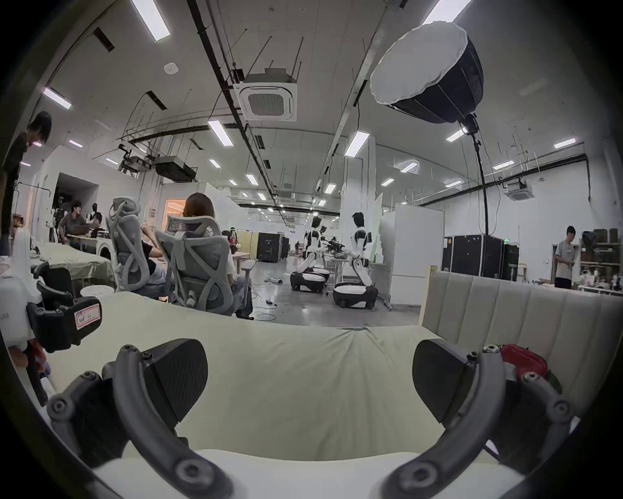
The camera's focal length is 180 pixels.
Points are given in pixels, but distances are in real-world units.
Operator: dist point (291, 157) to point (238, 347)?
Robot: 7.63 meters
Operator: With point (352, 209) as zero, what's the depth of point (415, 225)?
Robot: -3.08 meters
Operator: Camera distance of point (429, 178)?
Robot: 6.56 meters
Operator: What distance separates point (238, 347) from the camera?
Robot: 0.61 meters
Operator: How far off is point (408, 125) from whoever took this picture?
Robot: 4.47 meters
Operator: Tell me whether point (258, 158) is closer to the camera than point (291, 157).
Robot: yes
